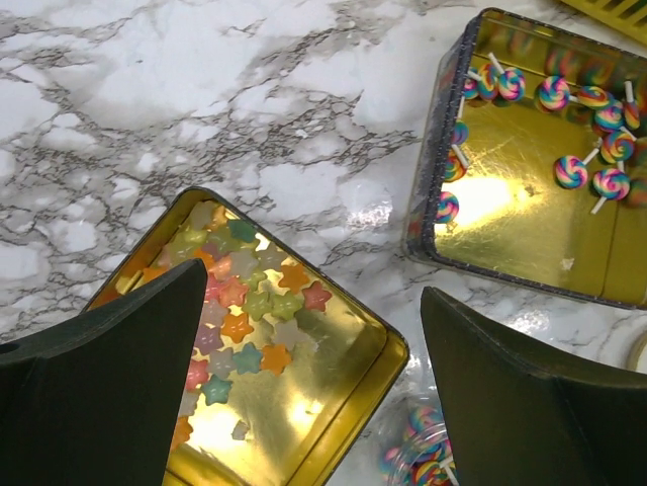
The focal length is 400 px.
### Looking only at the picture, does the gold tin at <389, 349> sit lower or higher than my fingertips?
lower

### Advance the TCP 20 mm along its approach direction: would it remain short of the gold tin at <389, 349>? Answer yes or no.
yes

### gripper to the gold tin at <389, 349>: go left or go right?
right

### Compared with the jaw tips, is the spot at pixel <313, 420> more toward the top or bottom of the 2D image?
bottom

